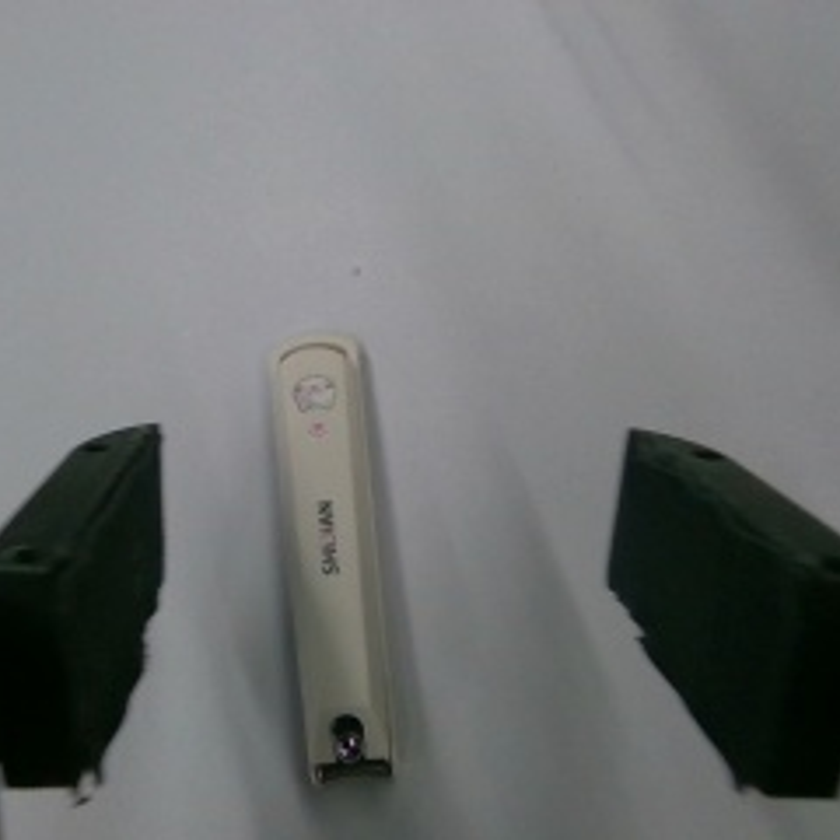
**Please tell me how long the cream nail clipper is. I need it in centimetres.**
7cm

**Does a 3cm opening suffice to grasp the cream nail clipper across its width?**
yep

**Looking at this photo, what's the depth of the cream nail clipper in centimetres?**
12cm

